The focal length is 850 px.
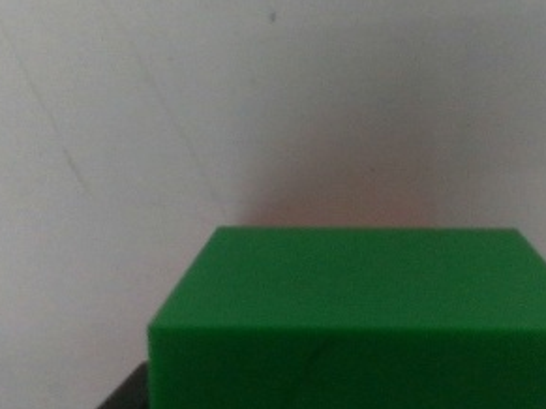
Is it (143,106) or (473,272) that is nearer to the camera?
(473,272)

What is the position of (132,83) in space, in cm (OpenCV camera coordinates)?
(-3.1, -2.7, 18.8)

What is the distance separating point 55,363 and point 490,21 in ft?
0.405

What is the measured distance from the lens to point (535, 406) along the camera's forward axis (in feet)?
0.295

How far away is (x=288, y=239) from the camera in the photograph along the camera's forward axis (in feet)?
0.512

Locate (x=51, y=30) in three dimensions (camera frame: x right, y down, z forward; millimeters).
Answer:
(-48, -38, 187)

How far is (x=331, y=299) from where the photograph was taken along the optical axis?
0.343 feet

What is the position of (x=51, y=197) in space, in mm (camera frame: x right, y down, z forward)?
(-49, -1, 189)

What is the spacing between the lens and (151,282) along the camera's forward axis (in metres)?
0.191

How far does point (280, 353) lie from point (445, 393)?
1.8cm

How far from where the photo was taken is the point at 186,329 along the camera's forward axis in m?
0.091

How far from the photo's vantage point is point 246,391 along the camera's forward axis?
90mm

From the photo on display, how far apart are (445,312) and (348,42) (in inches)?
4.08

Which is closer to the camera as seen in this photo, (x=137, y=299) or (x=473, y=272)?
(x=473, y=272)

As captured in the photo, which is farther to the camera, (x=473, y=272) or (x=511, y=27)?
(x=511, y=27)

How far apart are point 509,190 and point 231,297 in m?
0.103

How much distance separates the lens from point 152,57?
188 millimetres

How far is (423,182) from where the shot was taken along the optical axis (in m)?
0.190

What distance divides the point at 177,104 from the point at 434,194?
2.39 inches

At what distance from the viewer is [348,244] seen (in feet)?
0.476

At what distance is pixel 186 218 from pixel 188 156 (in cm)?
1.4
